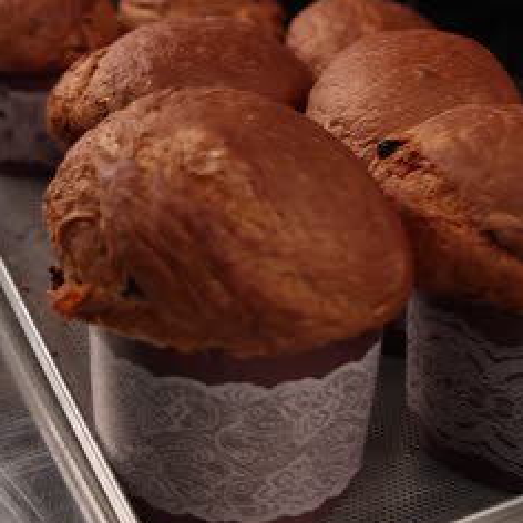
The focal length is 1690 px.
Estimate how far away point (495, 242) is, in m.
0.78
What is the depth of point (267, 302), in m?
0.72
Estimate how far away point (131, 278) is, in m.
0.73
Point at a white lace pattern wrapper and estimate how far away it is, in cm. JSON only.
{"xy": [231, 437], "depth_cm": 75.7}
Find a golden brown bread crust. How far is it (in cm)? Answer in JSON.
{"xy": [222, 227], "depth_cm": 72.7}
